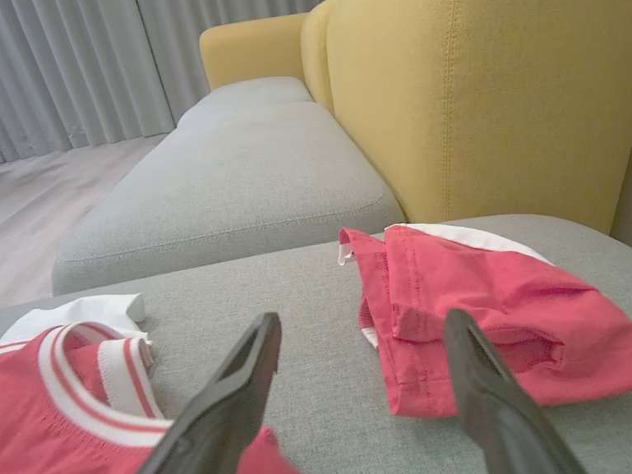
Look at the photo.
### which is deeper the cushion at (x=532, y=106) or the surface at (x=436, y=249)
the cushion at (x=532, y=106)

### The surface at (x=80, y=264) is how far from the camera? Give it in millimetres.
about 629 millimetres

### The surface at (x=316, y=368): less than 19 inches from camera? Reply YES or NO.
YES

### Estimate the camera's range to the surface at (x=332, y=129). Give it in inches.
about 43 inches

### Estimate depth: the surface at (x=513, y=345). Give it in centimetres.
about 21 centimetres

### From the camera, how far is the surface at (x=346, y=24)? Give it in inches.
about 42 inches

